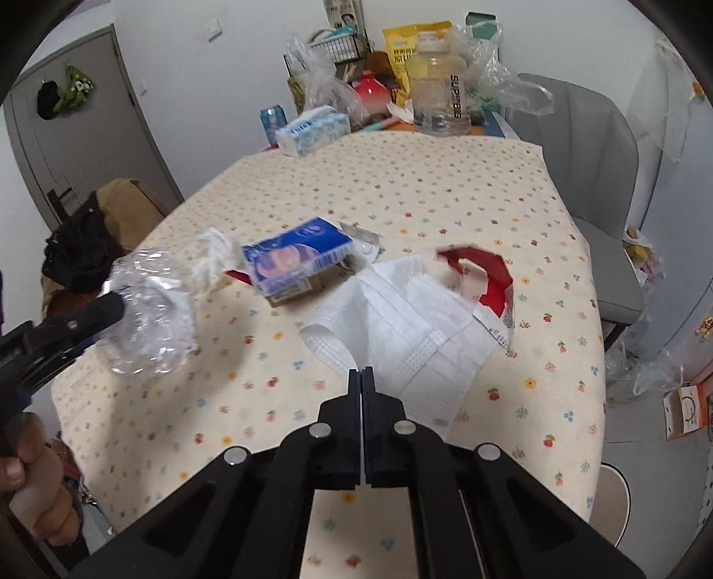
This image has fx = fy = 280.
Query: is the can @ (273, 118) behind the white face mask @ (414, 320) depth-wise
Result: yes
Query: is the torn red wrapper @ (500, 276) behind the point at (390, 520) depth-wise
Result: yes
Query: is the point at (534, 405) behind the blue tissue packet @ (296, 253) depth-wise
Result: no
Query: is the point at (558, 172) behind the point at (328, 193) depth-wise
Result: yes
